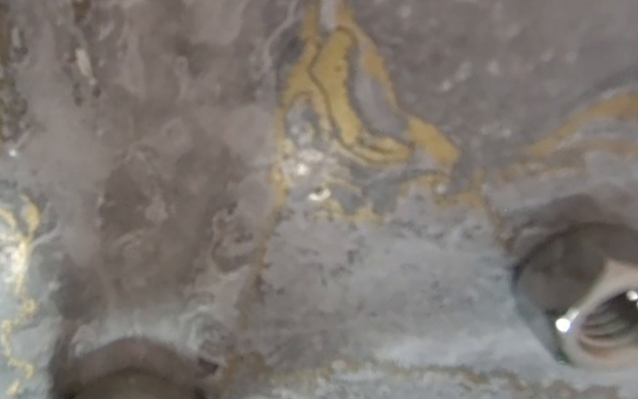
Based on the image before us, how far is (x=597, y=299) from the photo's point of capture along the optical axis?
96 mm

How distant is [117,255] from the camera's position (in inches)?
3.16

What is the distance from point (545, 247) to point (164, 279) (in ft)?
0.200

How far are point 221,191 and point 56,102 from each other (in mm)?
28

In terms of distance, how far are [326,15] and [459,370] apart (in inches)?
2.75

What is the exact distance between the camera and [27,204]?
7.1 centimetres

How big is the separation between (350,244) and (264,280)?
0.048ft

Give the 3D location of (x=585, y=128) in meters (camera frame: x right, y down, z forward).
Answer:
(0.036, -0.010, 0.092)

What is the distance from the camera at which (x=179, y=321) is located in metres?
0.091

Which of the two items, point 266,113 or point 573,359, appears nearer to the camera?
point 266,113

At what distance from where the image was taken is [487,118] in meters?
0.086

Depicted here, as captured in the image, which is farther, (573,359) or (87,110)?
(573,359)

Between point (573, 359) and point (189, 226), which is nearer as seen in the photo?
point (189, 226)

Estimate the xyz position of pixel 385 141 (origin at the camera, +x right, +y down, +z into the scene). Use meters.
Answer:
(0.008, -0.008, 0.083)

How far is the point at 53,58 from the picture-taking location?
62 millimetres

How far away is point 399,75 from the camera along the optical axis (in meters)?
0.078

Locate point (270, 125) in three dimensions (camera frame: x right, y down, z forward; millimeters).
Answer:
(-7, -10, 76)

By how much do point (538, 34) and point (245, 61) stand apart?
0.039 m

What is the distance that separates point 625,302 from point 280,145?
0.196ft

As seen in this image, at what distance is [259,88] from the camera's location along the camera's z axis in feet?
0.239

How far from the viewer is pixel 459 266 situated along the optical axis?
0.100 metres
